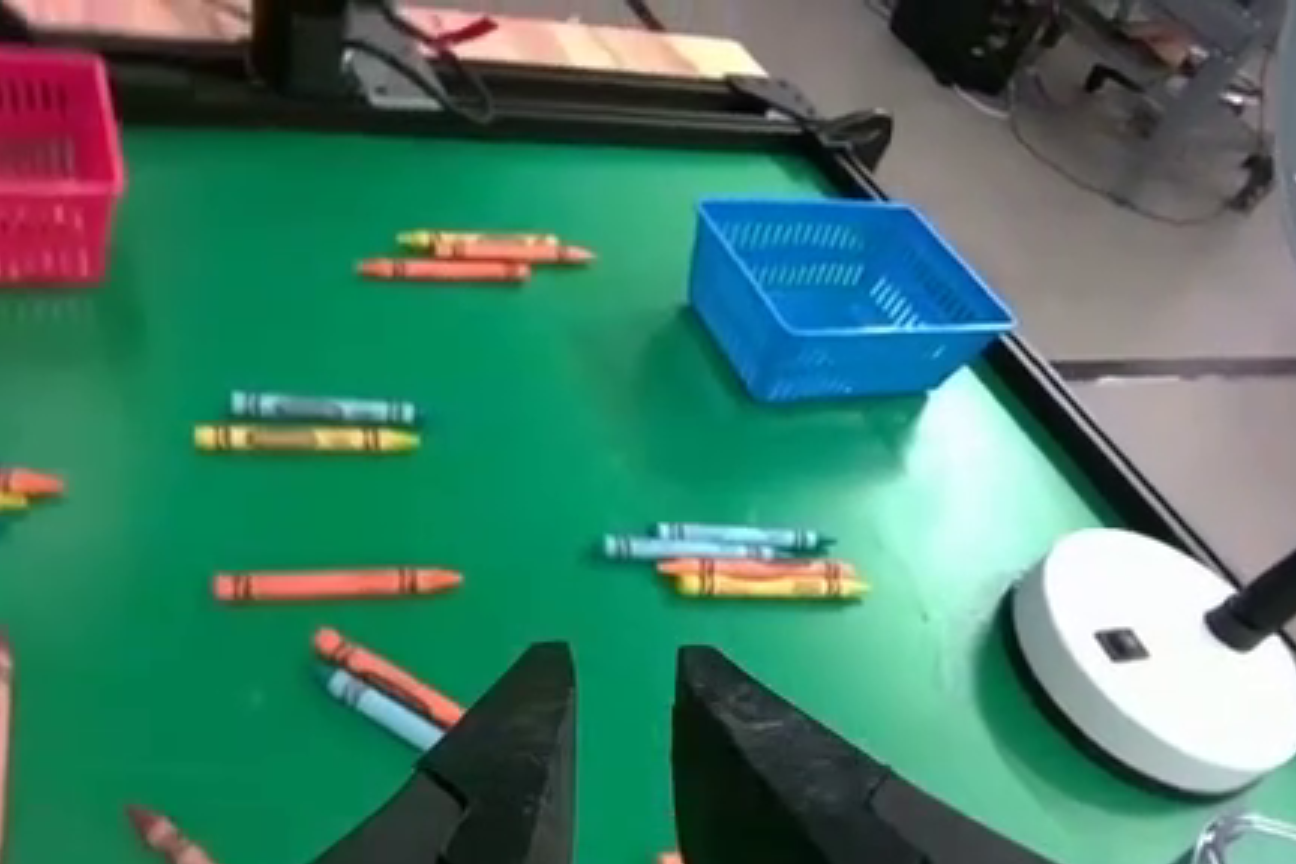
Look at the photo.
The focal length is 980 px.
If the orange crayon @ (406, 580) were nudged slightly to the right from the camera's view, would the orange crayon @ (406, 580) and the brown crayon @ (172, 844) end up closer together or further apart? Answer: Further apart
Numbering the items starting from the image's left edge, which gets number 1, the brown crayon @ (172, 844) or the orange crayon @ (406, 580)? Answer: The brown crayon
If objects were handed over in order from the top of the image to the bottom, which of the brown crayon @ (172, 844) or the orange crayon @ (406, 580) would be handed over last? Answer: The brown crayon
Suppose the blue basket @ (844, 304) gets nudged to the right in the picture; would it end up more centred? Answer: No
